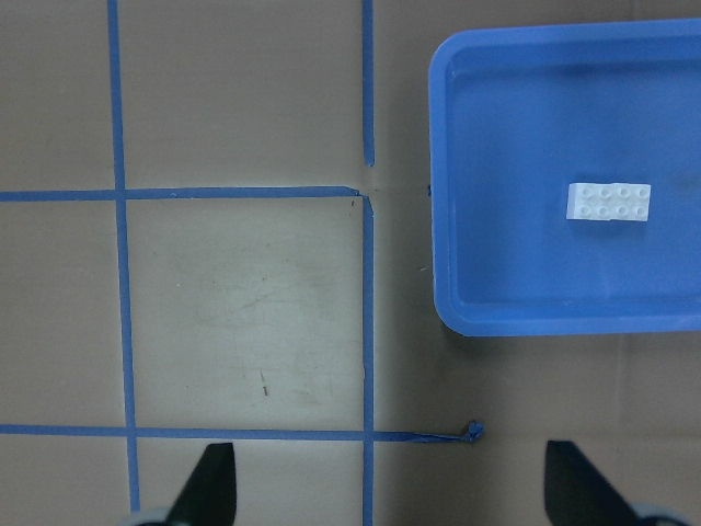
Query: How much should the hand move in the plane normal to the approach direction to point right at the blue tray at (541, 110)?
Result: Right by 15.6 centimeters, up by 16.3 centimeters.
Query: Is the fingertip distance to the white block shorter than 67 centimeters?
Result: Yes.
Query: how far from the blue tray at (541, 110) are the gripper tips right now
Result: 39.3 centimeters.
